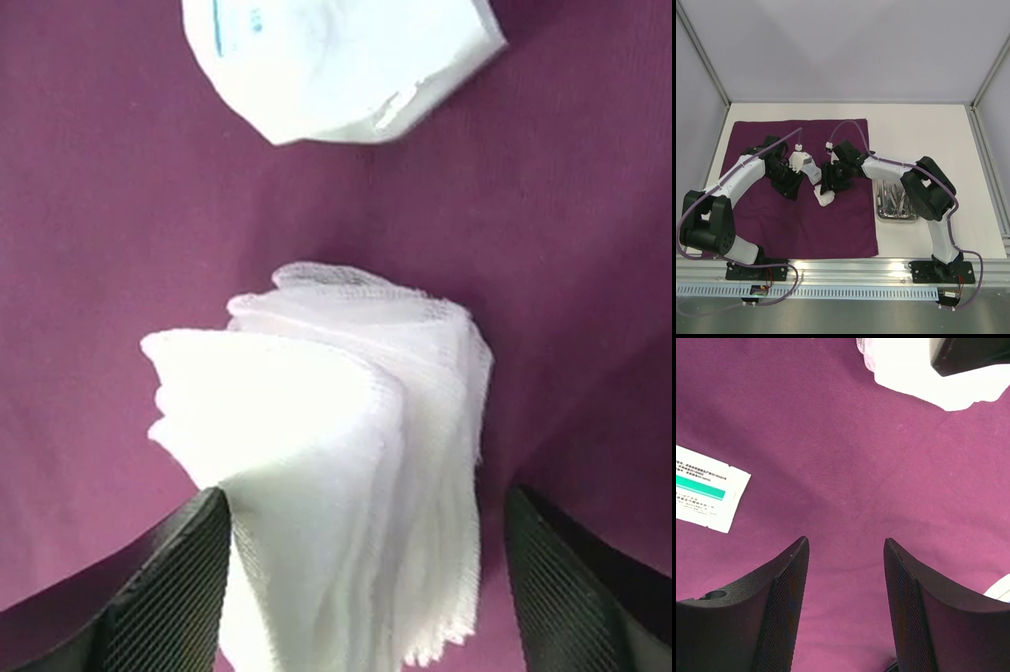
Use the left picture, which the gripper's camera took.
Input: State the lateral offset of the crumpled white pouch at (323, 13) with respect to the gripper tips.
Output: Left 6 mm
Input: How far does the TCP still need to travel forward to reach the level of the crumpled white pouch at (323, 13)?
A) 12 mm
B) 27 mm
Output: B)
